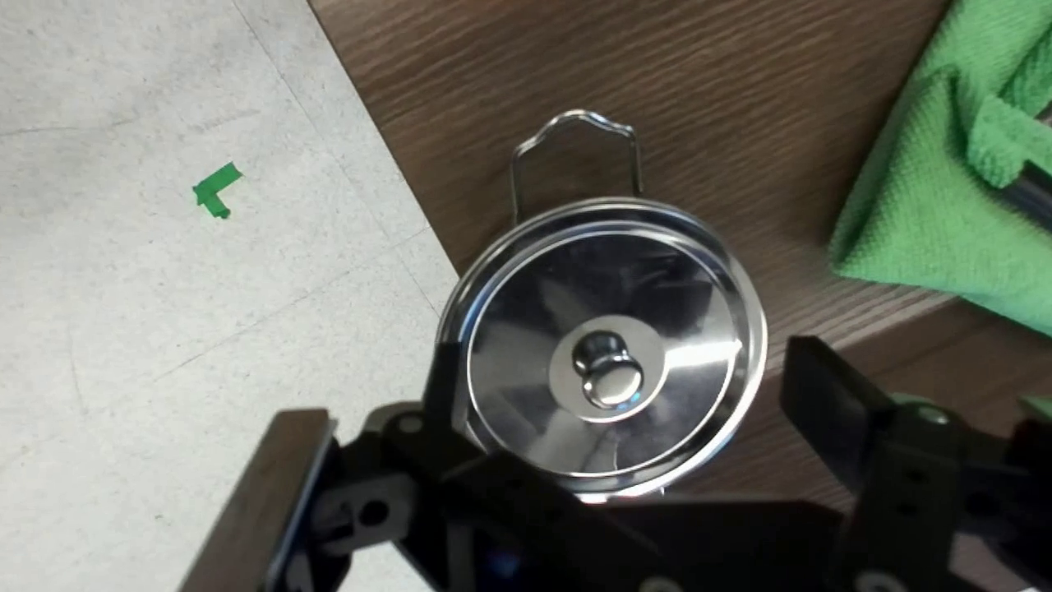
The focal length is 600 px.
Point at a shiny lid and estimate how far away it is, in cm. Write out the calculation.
Location: (604, 315)
Edges: (468, 271), (744, 411)
Size in pixels = sqrt((744 - 468)**2 + (411 - 271)**2) = 309 px
Physical size ~ 9.3 cm
Distance from the camera = focal length * physical size / size in pixels = 600 * 9.3 / 309 = 18.1 cm
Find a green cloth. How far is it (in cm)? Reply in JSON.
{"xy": [929, 233], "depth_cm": 18.1}
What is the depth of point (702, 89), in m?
0.184
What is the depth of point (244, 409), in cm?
94.0
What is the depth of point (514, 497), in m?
0.087
